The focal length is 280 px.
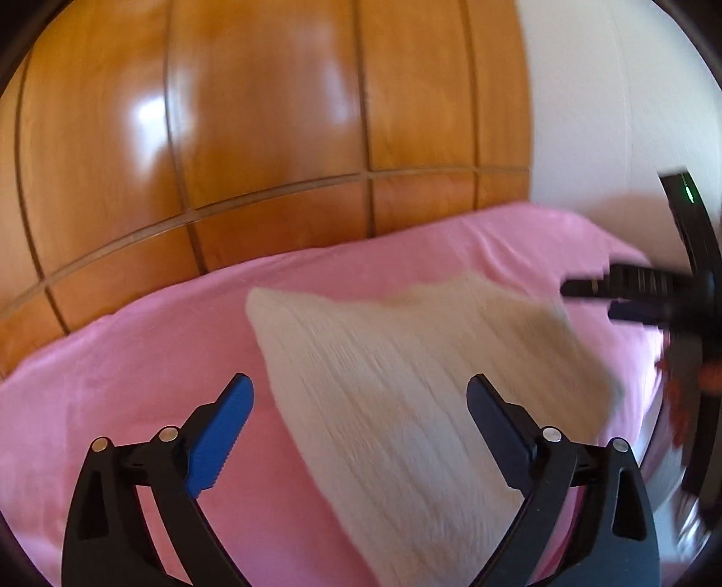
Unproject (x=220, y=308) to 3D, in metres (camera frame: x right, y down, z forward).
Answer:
(-0.215, 0.009, 0.381)

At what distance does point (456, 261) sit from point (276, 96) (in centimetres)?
48.2

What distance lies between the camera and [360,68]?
1.443ft

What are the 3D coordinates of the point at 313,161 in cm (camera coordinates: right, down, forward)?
(-10.0, -29.0, 51.0)

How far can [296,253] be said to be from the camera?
1.778 feet

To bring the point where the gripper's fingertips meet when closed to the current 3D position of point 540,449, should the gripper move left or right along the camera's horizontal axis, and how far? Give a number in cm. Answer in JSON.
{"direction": "right", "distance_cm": 5.7}

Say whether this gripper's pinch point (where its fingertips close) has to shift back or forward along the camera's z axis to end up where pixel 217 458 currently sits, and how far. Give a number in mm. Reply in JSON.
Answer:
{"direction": "back", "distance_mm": 56}

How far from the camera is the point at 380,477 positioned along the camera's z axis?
7.00 inches

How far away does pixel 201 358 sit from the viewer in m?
0.293

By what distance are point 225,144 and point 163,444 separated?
52.4 centimetres

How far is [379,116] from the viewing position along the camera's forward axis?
0.520 metres

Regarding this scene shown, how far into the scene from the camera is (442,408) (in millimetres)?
221

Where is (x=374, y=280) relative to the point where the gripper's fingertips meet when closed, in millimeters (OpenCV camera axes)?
(20, -71, 321)

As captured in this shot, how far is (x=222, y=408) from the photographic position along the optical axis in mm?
85

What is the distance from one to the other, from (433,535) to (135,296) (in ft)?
2.075

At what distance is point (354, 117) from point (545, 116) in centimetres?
80.4

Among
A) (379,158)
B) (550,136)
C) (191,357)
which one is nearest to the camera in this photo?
(191,357)

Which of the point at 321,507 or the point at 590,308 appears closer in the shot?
the point at 321,507

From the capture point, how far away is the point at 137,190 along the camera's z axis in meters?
0.356

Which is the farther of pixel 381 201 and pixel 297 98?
pixel 381 201

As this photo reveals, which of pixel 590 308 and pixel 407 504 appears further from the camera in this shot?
pixel 590 308

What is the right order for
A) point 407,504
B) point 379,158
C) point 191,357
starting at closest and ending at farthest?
point 407,504 → point 191,357 → point 379,158

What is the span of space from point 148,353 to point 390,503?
1.153 feet

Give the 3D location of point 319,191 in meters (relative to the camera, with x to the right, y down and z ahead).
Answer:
(-0.091, -0.235, 0.546)

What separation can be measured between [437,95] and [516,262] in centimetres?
47.3

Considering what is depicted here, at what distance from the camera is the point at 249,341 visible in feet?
1.052

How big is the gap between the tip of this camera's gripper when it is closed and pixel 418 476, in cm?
11.6
